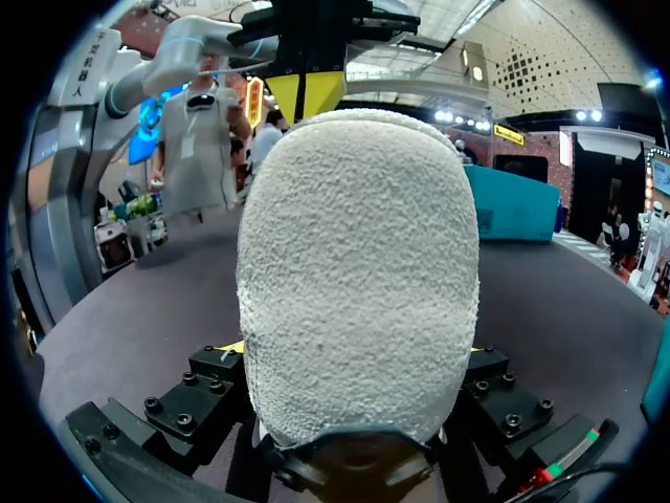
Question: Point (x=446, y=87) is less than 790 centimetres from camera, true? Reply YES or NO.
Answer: YES

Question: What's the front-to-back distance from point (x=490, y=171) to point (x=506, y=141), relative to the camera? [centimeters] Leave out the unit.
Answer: 400.8

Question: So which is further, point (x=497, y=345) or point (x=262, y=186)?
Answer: point (x=497, y=345)

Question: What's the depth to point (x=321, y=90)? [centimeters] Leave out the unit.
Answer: 8.8

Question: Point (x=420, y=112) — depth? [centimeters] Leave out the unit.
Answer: 512.3

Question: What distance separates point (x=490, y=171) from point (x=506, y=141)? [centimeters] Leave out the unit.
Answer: 646.3

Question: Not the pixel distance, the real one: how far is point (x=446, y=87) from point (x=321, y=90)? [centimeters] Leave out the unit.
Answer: 687.5

